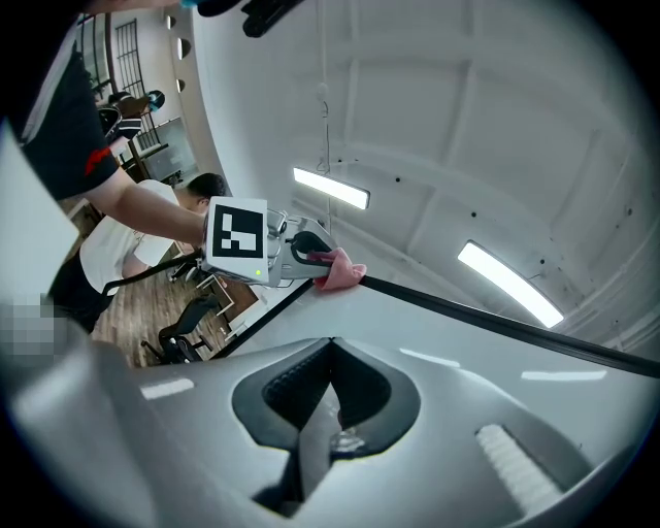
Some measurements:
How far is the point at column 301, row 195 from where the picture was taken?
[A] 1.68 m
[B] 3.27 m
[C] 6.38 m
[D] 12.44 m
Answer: [B]
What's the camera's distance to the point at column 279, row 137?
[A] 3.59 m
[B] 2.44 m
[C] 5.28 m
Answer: [B]
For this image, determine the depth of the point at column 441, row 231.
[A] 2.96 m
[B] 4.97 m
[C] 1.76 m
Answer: [C]
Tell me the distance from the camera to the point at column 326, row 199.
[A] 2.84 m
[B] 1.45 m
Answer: [A]
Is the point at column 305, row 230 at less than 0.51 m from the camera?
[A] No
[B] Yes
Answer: [B]
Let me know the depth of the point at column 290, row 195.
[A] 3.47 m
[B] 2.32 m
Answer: [A]
